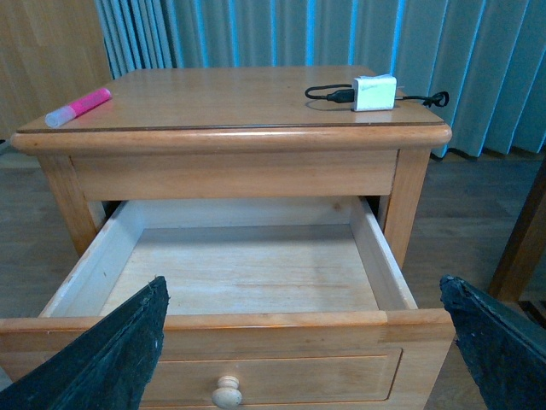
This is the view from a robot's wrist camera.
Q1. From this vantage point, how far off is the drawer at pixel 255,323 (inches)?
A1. It's roughly 10.1 in from the lens.

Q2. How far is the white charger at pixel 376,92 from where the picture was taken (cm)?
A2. It's roughly 40.2 cm from the lens.

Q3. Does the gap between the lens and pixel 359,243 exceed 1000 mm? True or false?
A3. False.

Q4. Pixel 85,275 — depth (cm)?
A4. That's 36.8 cm.

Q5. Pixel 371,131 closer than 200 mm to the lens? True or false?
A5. False.

